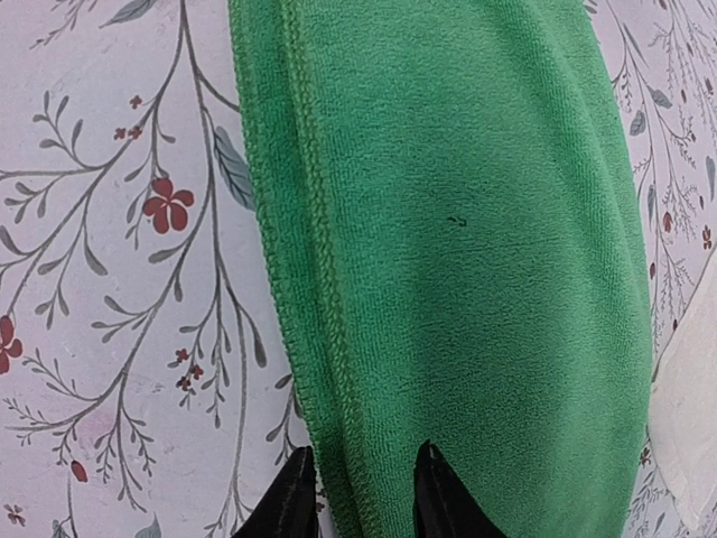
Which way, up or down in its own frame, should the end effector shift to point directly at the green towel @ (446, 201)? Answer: Up.
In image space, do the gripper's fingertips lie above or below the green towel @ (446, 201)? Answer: Below.
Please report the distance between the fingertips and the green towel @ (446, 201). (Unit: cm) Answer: ~7.8 cm.
